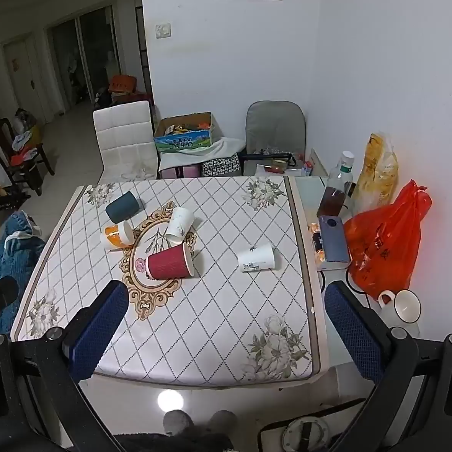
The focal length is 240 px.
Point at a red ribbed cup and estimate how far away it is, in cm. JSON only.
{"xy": [171, 261], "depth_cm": 55.1}
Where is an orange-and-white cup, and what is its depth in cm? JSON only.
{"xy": [118, 235], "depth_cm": 61.6}
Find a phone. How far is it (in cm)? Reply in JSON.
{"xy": [334, 238], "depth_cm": 59.3}
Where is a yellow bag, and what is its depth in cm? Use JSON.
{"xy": [377, 172], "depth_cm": 54.7}
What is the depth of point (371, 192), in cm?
60.5
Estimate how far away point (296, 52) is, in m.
1.10
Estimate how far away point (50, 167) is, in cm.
216.2
